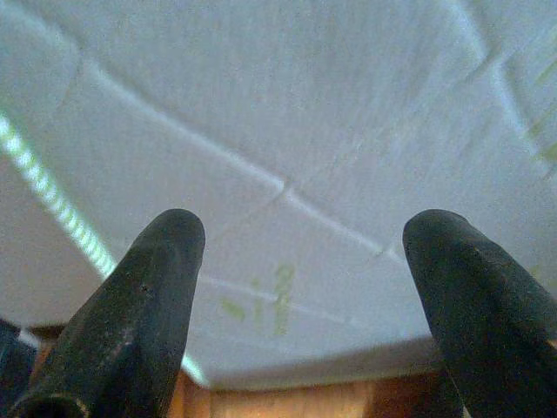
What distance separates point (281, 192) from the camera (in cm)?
19.4

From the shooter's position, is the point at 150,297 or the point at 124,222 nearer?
the point at 150,297

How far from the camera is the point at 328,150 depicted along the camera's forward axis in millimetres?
169

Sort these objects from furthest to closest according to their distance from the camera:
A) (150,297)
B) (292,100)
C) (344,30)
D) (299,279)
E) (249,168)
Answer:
(299,279), (249,168), (292,100), (344,30), (150,297)

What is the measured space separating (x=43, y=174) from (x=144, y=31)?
3.61 inches

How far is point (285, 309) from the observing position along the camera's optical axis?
36.8 cm

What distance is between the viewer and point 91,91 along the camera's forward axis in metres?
0.131

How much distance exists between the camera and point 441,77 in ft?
0.464

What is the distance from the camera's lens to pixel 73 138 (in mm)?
148

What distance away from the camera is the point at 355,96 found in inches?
5.67

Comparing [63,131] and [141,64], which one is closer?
[141,64]

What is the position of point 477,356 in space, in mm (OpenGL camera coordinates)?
(38, -28, -68)

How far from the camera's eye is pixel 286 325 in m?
0.418

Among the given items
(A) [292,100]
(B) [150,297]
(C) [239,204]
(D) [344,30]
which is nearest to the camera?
(B) [150,297]

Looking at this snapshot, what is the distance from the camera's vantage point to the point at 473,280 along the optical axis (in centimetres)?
6.8

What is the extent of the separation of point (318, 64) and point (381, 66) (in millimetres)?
25

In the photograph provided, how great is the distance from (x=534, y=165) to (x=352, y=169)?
4.39 inches

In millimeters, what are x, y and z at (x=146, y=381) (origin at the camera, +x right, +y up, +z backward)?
(-23, -30, -62)

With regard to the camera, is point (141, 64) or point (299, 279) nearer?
point (141, 64)

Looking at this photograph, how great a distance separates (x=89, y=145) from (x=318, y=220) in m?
0.133

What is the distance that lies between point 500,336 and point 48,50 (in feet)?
0.486

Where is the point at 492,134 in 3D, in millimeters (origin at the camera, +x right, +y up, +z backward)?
(106, 38, -175)

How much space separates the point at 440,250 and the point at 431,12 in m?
0.086
